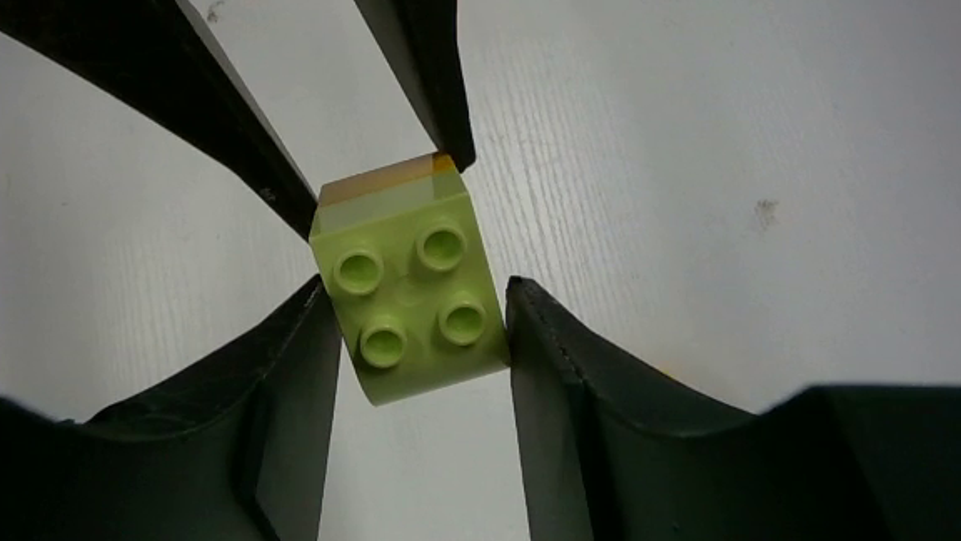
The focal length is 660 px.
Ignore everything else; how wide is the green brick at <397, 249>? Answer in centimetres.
About 3.1 cm across.
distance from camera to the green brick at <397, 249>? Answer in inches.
Roughly 5.0 in from the viewpoint.
